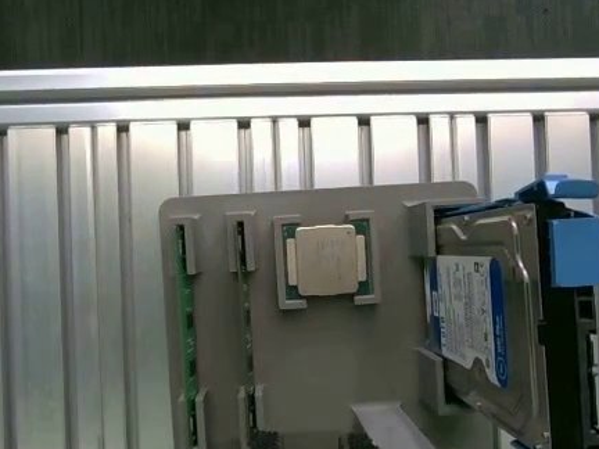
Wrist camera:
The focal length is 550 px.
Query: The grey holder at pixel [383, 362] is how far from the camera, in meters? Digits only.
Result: 0.354
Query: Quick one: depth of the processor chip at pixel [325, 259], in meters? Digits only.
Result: 0.340
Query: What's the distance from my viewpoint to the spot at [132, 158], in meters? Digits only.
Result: 0.357
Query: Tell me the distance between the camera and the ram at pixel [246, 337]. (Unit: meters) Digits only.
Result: 0.344
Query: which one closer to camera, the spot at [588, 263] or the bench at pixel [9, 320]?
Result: spot at [588, 263]
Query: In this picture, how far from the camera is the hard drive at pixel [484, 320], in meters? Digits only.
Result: 0.262
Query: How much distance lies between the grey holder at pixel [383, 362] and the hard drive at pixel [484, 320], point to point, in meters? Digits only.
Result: 0.108
